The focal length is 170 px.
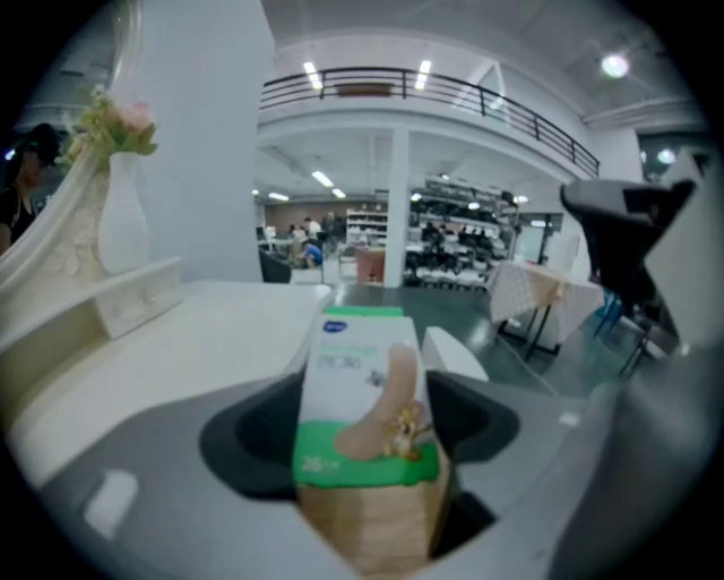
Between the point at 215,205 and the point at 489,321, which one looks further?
the point at 489,321

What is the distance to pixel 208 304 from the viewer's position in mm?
262

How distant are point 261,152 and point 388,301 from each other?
3.39m

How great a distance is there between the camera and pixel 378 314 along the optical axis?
121 mm

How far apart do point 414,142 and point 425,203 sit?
111.8 cm

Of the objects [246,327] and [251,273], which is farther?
[251,273]

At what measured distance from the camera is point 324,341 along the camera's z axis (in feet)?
0.33

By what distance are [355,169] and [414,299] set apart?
3.55m

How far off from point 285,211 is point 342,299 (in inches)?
169.09

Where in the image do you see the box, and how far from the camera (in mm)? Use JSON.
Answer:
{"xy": [369, 397], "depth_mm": 76}

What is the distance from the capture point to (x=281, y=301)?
289 mm

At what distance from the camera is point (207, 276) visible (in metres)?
0.43

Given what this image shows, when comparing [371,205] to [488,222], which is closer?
[488,222]

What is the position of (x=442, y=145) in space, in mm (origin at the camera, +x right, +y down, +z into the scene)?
(1310, -2351, 2116)

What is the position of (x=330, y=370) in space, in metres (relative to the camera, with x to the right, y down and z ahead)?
(-0.017, 0.043, 0.086)

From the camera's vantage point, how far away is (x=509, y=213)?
2111 millimetres

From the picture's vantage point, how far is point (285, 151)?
8.450 feet

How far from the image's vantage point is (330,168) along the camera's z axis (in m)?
3.66
